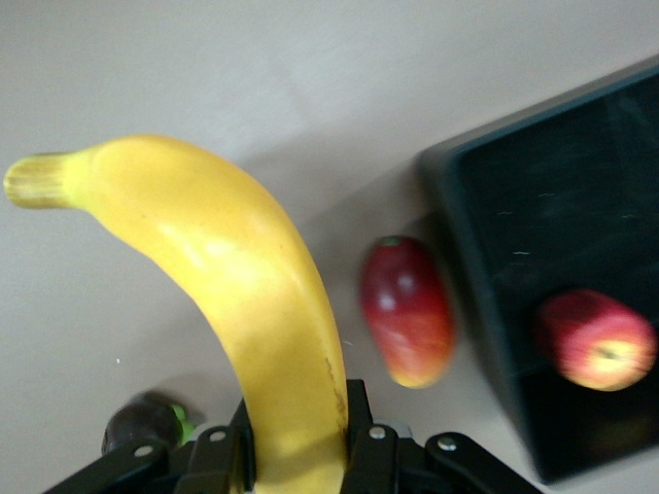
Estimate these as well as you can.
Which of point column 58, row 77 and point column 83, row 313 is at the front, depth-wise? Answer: point column 58, row 77
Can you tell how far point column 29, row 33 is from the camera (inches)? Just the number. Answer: 10.0
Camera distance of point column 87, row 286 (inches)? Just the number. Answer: 12.0
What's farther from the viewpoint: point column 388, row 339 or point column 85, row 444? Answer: point column 85, row 444
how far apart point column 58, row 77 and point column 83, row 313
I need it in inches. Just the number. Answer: 6.8
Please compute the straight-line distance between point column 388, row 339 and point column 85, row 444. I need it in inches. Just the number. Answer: 11.2
